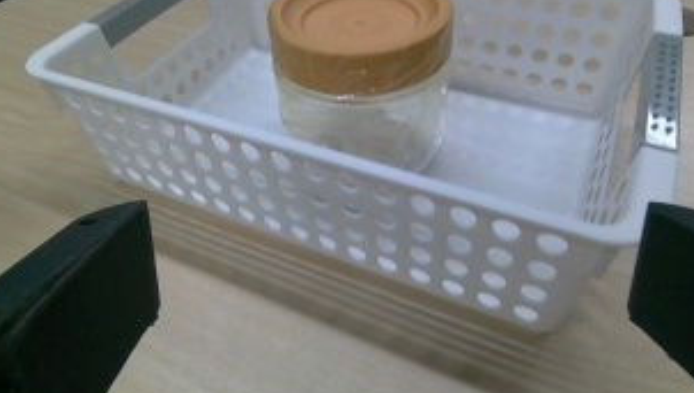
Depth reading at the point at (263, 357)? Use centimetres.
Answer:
20.0
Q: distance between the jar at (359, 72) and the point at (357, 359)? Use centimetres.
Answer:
11.1
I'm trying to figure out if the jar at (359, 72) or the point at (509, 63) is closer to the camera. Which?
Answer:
jar at (359, 72)
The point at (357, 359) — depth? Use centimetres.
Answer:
19.6
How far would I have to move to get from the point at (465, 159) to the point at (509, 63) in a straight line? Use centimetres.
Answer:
6.9
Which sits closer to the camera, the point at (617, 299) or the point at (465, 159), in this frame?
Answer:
point at (617, 299)
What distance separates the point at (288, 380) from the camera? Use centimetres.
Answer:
19.3
